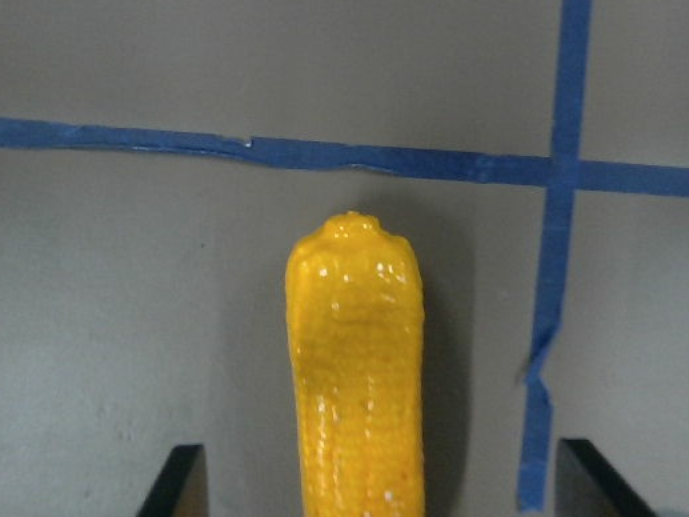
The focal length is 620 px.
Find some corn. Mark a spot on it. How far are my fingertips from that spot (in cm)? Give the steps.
Where the fingertips would meet: at (378, 464), depth ≈ 16.0 cm
Corn: at (353, 277), depth ≈ 17.3 cm
Ahead = object depth - fingertip depth = 17.3 - 16.0 = 1.3 cm
Right of the fingertips ≈ -0.6 cm
Down from the fingertips ≈ -4.7 cm
Total distance = √(ahead² + right² + down²) = √(1.3² + (-0.6)² + (-4.7)²) = 4.9 cm
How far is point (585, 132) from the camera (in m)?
0.203
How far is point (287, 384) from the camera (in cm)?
21.2
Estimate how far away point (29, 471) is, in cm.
21.6
